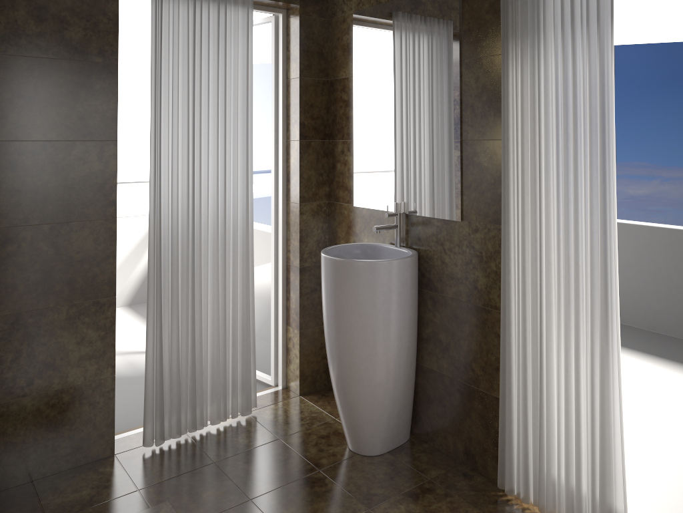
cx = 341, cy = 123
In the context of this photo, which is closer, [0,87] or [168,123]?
[0,87]

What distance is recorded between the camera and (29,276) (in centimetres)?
243

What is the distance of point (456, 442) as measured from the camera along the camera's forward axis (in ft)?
8.45

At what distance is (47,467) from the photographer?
2.46 metres

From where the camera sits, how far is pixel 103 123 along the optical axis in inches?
103

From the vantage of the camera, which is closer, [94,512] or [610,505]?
[610,505]

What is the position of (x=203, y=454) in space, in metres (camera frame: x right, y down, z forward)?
(-0.63, 1.50, 2.62)

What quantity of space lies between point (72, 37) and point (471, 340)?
2207 millimetres

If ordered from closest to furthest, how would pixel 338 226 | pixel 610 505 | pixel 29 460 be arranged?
1. pixel 610 505
2. pixel 29 460
3. pixel 338 226

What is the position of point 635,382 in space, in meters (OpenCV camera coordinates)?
(1.76, 1.55, 3.46)

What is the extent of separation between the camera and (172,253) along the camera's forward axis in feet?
9.04

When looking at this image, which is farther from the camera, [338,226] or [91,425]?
[338,226]

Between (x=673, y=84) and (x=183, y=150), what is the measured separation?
1514 cm

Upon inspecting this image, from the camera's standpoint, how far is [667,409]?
122 inches

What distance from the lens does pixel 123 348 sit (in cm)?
405

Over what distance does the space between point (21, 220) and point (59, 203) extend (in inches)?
6.3

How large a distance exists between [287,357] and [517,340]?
1.54 meters

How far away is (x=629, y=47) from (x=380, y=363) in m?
14.9

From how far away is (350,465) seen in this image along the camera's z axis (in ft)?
8.32

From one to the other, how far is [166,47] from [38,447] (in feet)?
5.97

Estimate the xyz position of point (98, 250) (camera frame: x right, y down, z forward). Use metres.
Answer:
(-1.10, 0.57, 2.60)

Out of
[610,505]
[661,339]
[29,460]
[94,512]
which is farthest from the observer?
[661,339]

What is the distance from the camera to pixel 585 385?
207 cm
